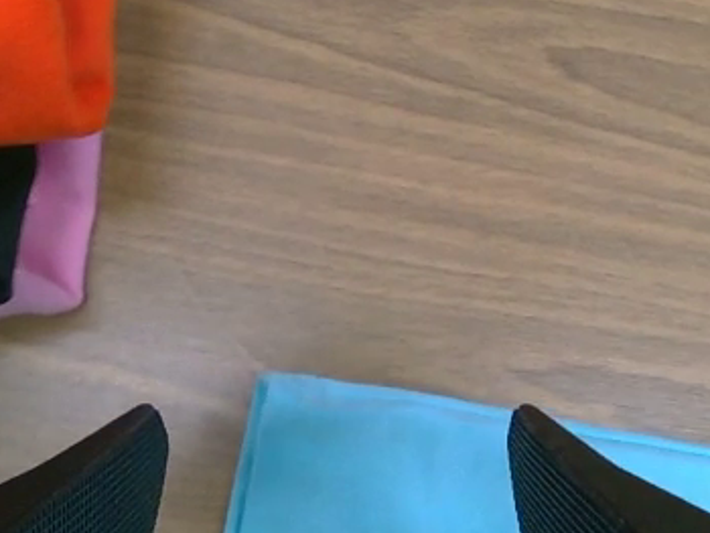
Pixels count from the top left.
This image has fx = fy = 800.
Taking depth into account, what's the distance between the spot at (293, 187) and the spot at (587, 219) (cm)? 8.4 cm
Distance of the spot at (587, 219) from the lens (cm)? 22.7 cm
depth of the spot at (112, 142)
Give it in cm. 22.0 cm
What is the direct line distance between the spot at (90, 473) and the spot at (664, 418) (cm)? 16.6 cm
I'd like the distance from the camera to the spot at (90, 473). Give it in cm. 10.8 cm
the depth at the spot at (293, 187) (cm)? 22.2 cm
